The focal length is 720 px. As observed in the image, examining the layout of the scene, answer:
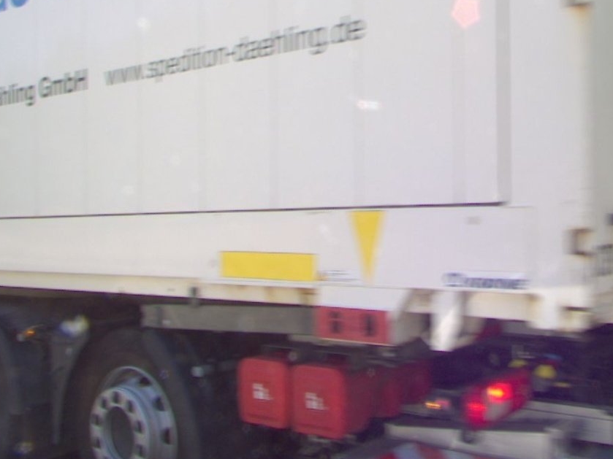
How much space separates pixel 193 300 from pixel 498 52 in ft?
5.50

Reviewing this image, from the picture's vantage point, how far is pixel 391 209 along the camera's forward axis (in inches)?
94.8

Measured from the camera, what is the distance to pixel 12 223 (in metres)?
3.97

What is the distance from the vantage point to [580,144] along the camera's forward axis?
1969 millimetres

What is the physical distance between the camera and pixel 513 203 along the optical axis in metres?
2.11

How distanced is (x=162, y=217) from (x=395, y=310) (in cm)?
120

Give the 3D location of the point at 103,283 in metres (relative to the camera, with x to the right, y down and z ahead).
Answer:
(-0.92, 0.24, 3.58)

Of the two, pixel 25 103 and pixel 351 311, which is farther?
pixel 25 103

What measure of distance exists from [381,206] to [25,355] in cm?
237

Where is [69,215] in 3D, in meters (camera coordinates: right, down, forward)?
(-1.10, -0.06, 3.66)

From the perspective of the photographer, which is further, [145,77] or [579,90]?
[145,77]

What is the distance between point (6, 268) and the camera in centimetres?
402

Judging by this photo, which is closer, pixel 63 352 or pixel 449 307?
pixel 449 307

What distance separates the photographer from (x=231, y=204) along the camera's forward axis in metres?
2.94

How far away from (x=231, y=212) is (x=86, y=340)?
1173 mm

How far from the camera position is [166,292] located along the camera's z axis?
3284 millimetres

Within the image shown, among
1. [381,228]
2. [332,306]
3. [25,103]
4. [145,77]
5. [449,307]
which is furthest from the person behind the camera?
[25,103]

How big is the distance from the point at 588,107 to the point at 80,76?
246cm

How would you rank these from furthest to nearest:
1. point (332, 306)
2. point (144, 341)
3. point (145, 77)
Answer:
point (144, 341)
point (145, 77)
point (332, 306)

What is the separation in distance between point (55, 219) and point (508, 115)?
2.39m

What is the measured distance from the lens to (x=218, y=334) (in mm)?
3500

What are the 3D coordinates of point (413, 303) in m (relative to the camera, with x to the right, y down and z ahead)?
(0.37, 0.24, 2.40)

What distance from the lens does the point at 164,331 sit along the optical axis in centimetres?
384
